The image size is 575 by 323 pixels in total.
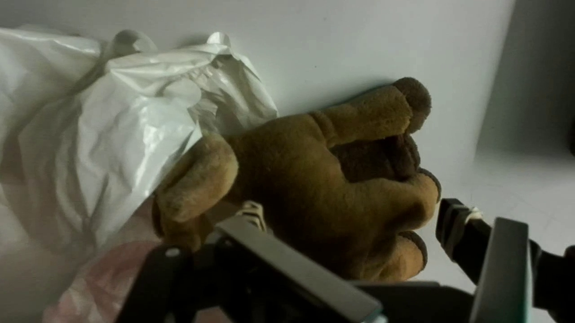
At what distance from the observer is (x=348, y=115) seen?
19.5 cm

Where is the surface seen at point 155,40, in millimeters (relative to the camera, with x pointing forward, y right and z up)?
(240, -98, 89)

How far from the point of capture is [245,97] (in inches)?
9.03

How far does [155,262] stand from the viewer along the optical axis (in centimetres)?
9.8

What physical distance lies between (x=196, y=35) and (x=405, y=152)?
0.165 m

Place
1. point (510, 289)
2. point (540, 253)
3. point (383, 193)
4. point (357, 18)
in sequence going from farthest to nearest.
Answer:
point (357, 18) → point (383, 193) → point (540, 253) → point (510, 289)

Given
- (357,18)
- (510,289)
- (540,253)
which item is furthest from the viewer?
(357,18)

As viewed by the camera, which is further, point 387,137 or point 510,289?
point 387,137

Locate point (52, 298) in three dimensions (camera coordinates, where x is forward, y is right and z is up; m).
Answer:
(0.296, -0.213, -0.122)

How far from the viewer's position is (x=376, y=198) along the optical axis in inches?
6.68

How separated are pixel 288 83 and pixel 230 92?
0.041m

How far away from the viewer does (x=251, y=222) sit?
0.132m

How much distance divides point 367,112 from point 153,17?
0.167 meters

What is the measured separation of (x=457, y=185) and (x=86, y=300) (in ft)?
1.042

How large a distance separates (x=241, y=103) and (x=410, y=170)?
0.397 feet

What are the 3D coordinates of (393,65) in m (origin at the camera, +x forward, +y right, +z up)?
(0.215, 0.067, 0.064)

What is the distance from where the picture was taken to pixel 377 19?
0.211m

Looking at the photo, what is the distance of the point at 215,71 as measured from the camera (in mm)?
219

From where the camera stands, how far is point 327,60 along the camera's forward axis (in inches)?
8.73

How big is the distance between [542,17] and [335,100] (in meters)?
0.125

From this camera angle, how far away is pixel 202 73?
0.217 meters

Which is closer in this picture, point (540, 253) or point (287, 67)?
point (540, 253)

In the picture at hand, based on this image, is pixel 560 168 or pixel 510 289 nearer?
pixel 510 289
